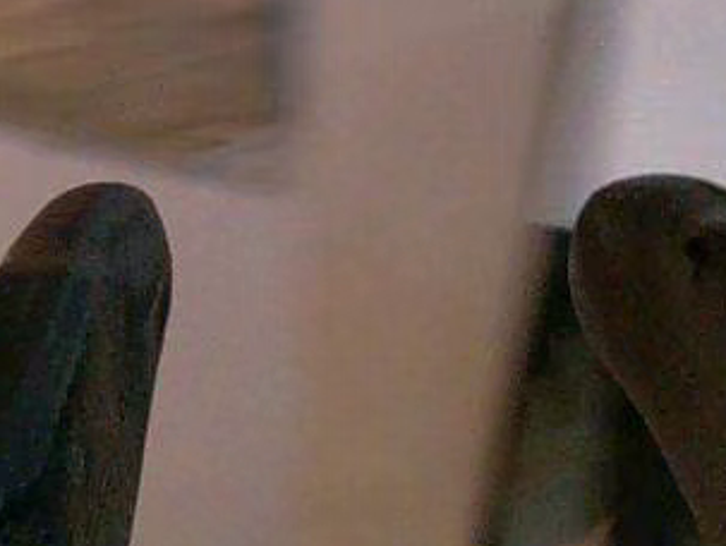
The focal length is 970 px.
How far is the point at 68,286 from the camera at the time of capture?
0.075 m

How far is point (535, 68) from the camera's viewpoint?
32.4 cm

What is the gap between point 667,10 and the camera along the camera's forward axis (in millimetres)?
299

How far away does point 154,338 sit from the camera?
98 mm

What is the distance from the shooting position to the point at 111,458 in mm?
79

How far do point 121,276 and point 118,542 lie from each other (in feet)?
0.076

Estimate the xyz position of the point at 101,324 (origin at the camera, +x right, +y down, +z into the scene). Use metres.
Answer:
(-0.020, 0.004, 0.075)

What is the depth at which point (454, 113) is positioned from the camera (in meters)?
0.345

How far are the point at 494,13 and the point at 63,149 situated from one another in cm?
20.9

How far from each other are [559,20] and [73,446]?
0.270 metres

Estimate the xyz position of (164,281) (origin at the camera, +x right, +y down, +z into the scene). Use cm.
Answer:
(-2.1, 0.1, 10.3)

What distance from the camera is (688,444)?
9.0 centimetres

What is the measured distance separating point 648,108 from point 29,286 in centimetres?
21.5

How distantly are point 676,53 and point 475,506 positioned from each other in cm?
28.7

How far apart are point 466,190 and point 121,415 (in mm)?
293

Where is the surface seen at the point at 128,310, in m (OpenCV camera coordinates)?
(-0.020, 0.003, 0.084)

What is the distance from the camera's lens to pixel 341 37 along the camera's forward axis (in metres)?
0.336

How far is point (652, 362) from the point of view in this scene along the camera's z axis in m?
0.095
